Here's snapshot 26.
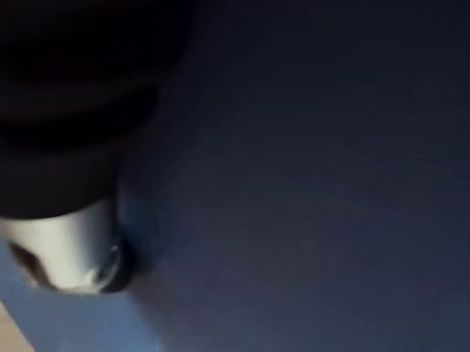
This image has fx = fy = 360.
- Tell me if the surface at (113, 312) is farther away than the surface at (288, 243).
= Yes
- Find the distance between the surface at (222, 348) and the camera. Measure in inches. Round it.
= 3
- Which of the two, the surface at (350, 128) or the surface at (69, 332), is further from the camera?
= surface at (69, 332)
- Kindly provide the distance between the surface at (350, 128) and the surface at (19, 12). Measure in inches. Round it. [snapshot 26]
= 2
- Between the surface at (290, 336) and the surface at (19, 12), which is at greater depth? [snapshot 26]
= surface at (290, 336)
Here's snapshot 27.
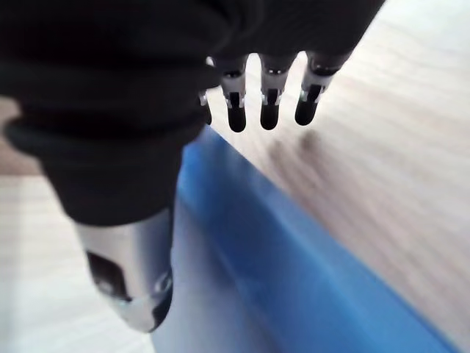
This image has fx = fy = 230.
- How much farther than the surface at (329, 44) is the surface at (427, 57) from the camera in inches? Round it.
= 2
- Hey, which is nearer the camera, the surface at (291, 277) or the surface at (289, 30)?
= surface at (289, 30)
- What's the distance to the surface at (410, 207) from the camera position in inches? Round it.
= 5
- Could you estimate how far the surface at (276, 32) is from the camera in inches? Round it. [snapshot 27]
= 3
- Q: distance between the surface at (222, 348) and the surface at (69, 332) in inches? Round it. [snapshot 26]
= 3
